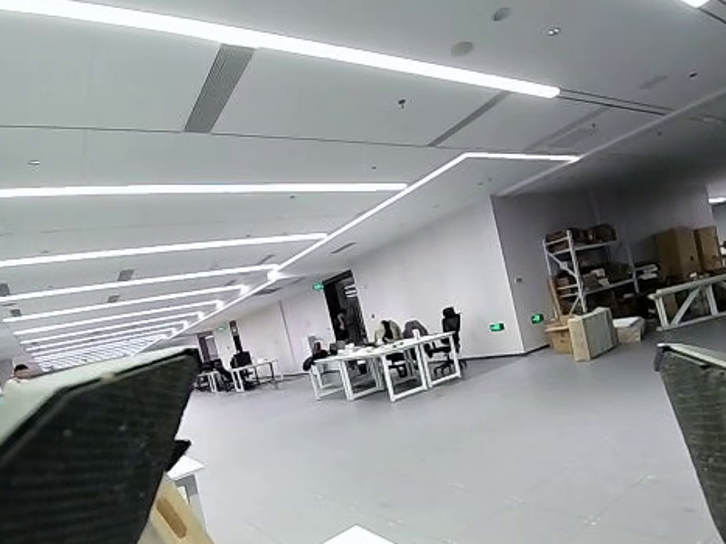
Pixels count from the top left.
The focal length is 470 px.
extra camera distance pixel <162, 429> compared to pixel <75, 541> (meters) = 0.022
distance from camera to pixel <714, 437> (meters) = 0.070
pixel <22, 482> distance to camera (meters) = 0.057
